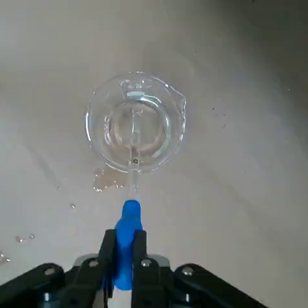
Lining the jaws up with the pipette @ <127, 221> requires a translation of 0.0 inches to the right and 0.5 inches up.
